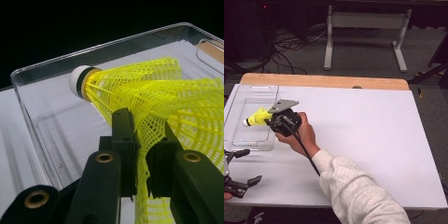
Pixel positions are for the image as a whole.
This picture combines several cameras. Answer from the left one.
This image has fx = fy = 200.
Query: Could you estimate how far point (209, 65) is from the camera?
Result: About 352 mm.
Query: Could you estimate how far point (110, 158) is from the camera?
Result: About 69 mm.
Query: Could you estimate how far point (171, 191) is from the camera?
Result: About 74 mm.
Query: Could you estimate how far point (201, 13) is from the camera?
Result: About 1042 mm.
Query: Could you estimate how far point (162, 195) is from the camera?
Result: About 74 mm.
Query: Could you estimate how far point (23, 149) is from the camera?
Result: About 242 mm.
